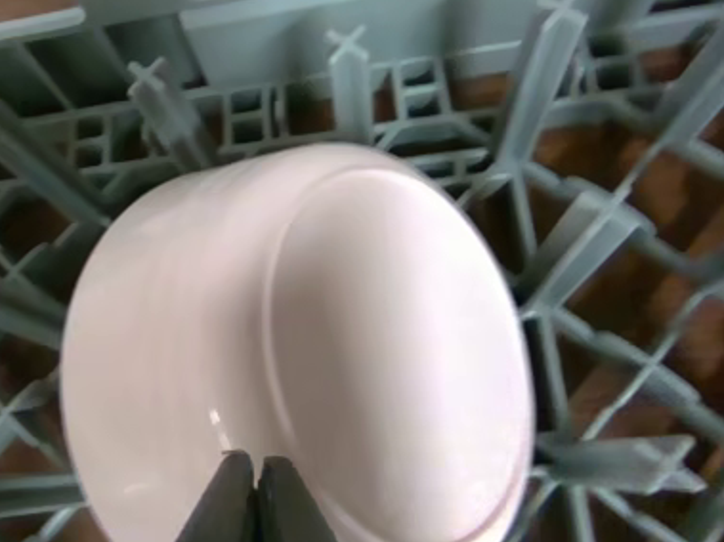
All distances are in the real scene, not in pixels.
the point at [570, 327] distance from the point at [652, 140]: 0.078 metres
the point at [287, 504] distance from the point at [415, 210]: 0.088 metres
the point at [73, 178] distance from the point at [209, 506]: 0.168 metres
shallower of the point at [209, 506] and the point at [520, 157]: the point at [209, 506]
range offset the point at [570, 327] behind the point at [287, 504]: 0.141 metres
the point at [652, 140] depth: 0.240 metres
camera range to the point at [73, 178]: 0.206 metres
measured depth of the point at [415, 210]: 0.149 metres
